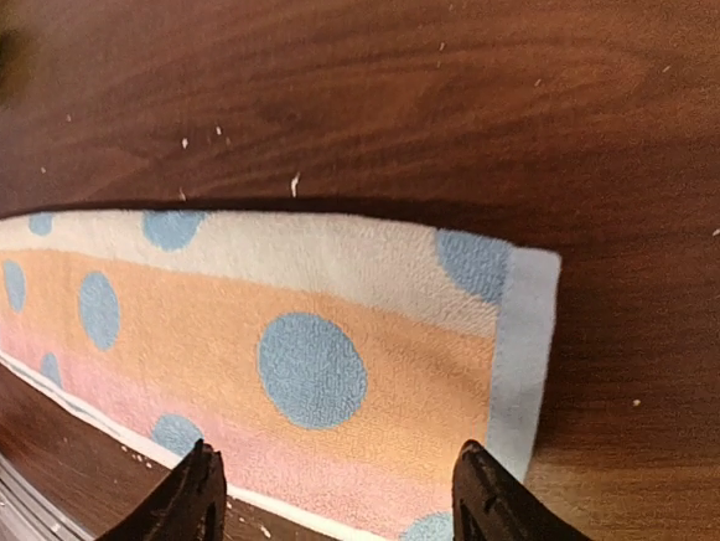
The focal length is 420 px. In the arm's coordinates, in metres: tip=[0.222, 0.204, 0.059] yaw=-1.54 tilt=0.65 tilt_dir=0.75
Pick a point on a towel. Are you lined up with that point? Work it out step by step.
Towel: at (336, 349)
Going straight down, the gripper lands at: (397, 409)
Error right in the image ≈ -0.021 m
Error up in the image ≈ 0.020 m
Image right, in the arm's axes = (cos(yaw), sin(yaw)) = (cos(-1.54), sin(-1.54)) = (0.031, -1.000)
Image up, in the arm's axes = (-sin(yaw), cos(yaw)) = (1.000, 0.031)
Move = error right × image right + error up × image up = -0.021 × (0.031, -1.000) + 0.020 × (1.000, 0.031) = (0.019, 0.022) m
Target = tip + move = (0.222, 0.204) + (0.019, 0.022) = (0.241, 0.226) m
Length of the move = √(0.019² + 0.022²) = 0.029 m
Lined up (within 0.02 m)? 0.029 ≥ 0.02, so no
